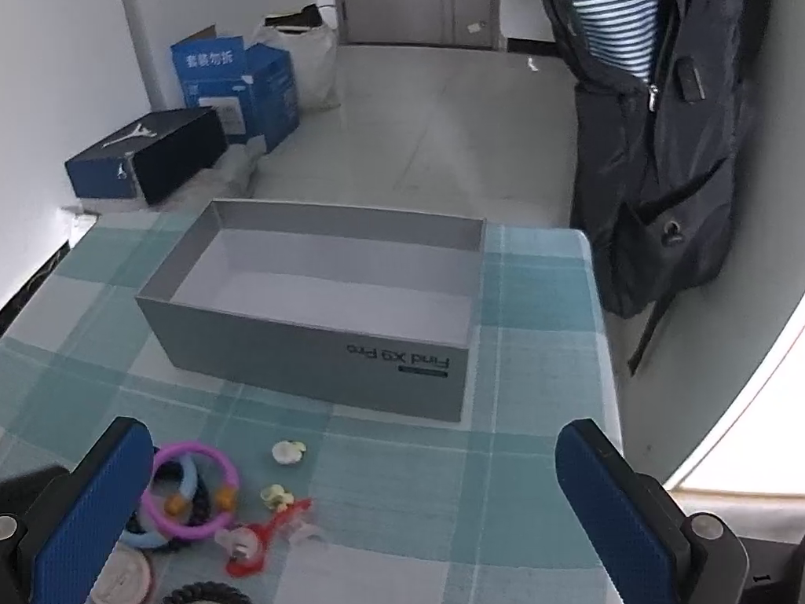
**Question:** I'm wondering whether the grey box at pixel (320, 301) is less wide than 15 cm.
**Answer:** yes

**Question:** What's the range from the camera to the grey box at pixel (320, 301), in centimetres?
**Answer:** Estimated at 31.8 cm.

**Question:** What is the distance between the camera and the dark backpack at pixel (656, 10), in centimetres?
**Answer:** About 32.7 cm from the camera.

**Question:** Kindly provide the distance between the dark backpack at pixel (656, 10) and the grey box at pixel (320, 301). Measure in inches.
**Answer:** They're about 15.4 in apart.

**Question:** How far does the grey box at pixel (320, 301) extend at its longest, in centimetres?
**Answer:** around 19.8 cm

